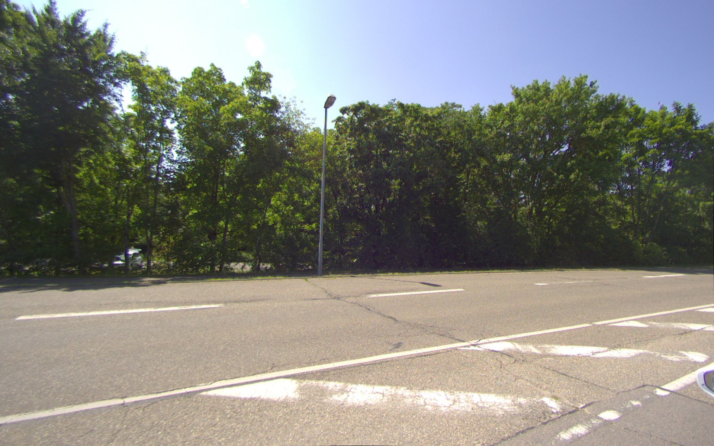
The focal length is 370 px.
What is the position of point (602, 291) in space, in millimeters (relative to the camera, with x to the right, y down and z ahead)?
(6044, 1578, 9109)

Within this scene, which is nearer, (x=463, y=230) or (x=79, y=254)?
(x=79, y=254)

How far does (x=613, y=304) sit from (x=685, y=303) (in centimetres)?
169

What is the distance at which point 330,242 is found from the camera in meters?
19.8

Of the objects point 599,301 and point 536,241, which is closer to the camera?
point 599,301

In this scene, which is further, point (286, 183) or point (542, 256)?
point (542, 256)

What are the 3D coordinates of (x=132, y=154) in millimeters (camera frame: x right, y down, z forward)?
(-10736, -3228, 17341)

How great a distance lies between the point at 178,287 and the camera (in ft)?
28.4

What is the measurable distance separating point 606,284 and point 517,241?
11657 millimetres

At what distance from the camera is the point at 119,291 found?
7.89m

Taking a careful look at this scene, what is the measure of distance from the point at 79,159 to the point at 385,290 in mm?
16612

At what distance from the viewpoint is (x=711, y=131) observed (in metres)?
25.4

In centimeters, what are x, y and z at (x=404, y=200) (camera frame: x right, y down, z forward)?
(234, -130, 1937)

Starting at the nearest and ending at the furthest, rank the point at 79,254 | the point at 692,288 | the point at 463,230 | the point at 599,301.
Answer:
the point at 599,301, the point at 692,288, the point at 79,254, the point at 463,230

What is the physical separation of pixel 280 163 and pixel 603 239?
21612 mm

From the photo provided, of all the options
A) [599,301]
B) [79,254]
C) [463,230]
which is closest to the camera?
[599,301]

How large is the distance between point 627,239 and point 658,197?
15.1 ft

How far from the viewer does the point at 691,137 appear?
23856mm

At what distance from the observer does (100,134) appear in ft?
56.9

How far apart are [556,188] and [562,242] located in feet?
19.6

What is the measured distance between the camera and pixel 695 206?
30.3 m

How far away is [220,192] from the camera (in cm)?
1863

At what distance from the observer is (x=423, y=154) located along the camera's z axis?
1833 centimetres
